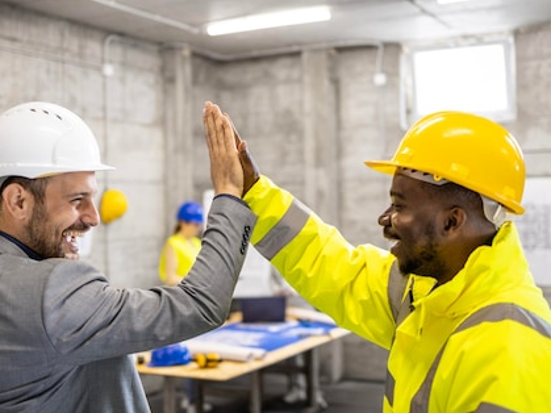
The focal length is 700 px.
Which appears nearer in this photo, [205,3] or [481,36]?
[205,3]

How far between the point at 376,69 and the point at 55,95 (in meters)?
3.67

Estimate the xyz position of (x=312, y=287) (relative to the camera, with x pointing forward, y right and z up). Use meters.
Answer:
(2.36, 0.12, -0.27)

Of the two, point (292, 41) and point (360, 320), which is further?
point (292, 41)

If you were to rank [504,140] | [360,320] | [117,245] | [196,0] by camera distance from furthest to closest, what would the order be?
1. [117,245]
2. [196,0]
3. [360,320]
4. [504,140]

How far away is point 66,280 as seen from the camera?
1737 millimetres

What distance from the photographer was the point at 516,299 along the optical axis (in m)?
1.72

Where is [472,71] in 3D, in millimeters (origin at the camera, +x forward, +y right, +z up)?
(7846, 2187, 1497)

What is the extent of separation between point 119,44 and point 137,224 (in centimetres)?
194

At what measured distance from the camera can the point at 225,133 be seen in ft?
6.58

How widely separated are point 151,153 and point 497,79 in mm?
3897

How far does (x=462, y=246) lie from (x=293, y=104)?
6785 mm

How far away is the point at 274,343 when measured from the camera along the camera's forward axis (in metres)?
5.74

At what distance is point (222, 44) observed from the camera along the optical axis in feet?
26.3

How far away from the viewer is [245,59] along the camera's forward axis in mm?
8832

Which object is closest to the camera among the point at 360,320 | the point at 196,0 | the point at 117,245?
the point at 360,320

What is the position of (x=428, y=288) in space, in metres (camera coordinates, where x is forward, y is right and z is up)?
(2.05, 0.44, -0.24)

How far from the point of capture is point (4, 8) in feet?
19.7

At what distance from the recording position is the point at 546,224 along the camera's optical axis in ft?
24.3

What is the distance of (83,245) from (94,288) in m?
5.11

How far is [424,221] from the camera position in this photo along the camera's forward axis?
76.1 inches

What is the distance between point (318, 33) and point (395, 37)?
90cm

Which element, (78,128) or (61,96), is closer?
(78,128)
